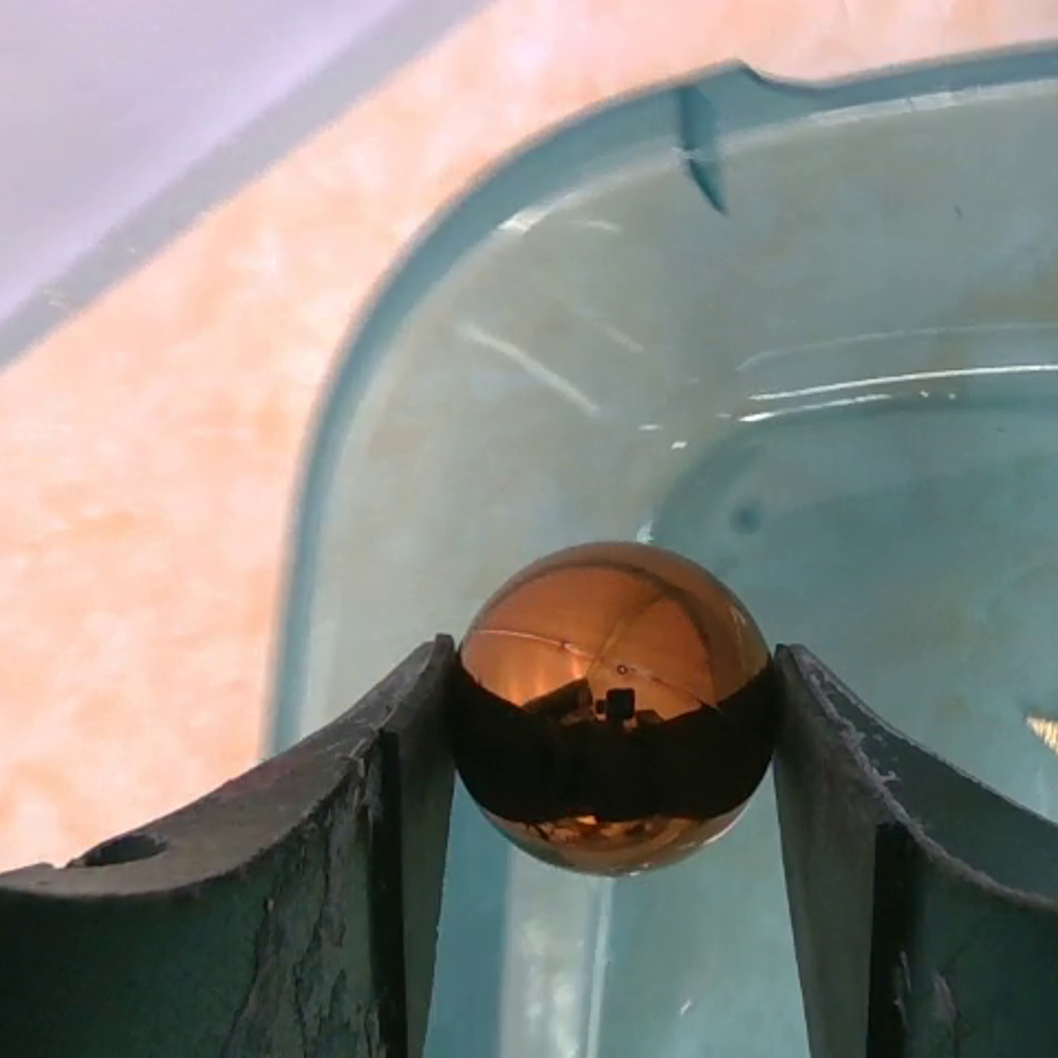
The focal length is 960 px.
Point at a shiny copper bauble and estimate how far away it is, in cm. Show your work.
Position in the image: (609, 704)
Endpoints: (611, 545), (611, 873)
Span in pixels = 873 - 545 = 328 px
True span ≈ 4.4 cm
Distance from the camera = focal length * true span / span in pixels = 960 * 4.4 / 328 = 12.9 cm
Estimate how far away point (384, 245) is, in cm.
28.7
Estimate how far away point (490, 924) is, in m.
0.248
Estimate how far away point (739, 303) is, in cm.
23.7
